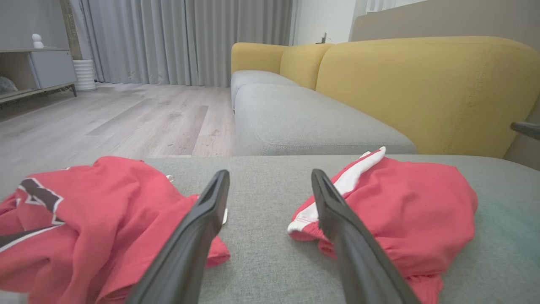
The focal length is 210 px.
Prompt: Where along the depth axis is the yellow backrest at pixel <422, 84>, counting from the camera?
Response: About 0.696 m from the camera.

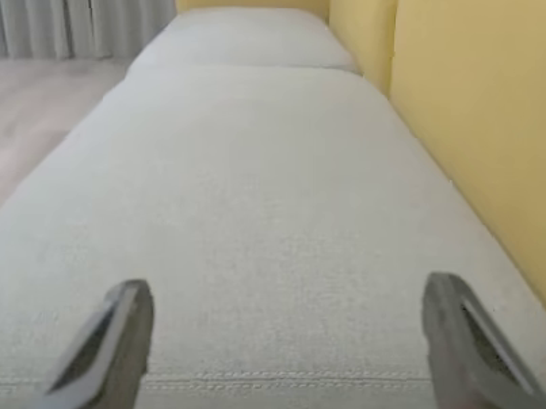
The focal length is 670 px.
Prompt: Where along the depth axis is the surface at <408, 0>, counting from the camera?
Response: About 1.307 m from the camera.

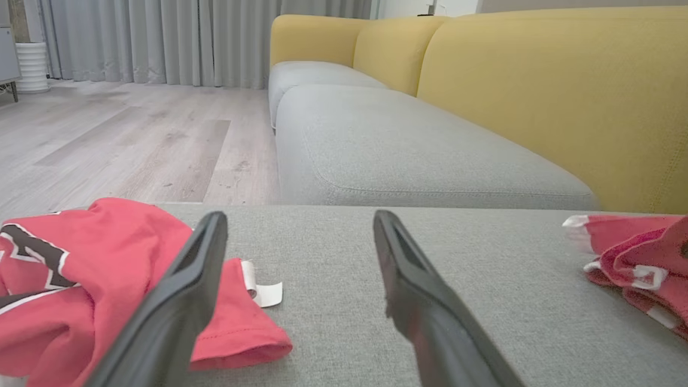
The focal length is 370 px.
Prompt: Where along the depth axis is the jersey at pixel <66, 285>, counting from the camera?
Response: About 0.176 m from the camera.

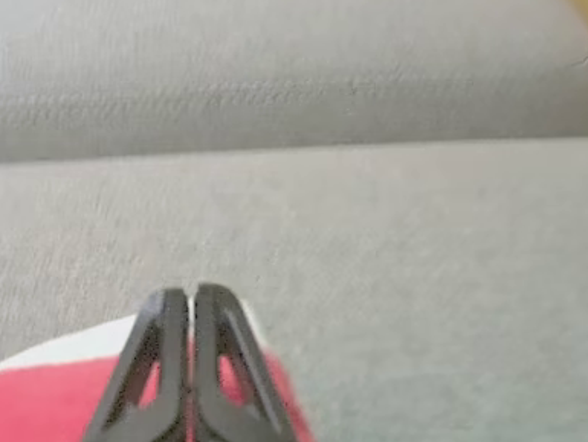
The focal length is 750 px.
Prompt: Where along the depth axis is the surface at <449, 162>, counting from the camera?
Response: About 0.320 m from the camera.

